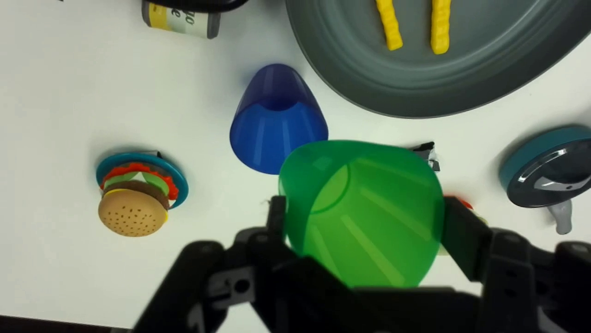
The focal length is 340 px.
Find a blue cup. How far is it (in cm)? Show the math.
Position in the image: (278, 124)
Opposite edges: (232, 148), (311, 91)
Apparent span = sqrt((311 - 232)^2 + (148 - 91)^2) = 97 px
Physical span: about 7.7 cm
Depth = focal length * physical span / apparent span = 340 * 7.7 / 97 = 27.0 cm
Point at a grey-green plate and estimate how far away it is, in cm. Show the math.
Position in the image: (514, 36)
Opposite edges: (307, 58), (559, 58)
Apparent span = 559 - 307 = 252 px
Physical span: about 21.0 cm
Depth = focal length * physical span / apparent span = 340 * 21.0 / 252 = 28.3 cm
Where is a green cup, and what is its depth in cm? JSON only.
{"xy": [380, 248], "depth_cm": 18.5}
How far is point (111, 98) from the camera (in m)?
0.33
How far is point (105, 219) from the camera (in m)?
0.35
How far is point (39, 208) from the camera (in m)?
0.42
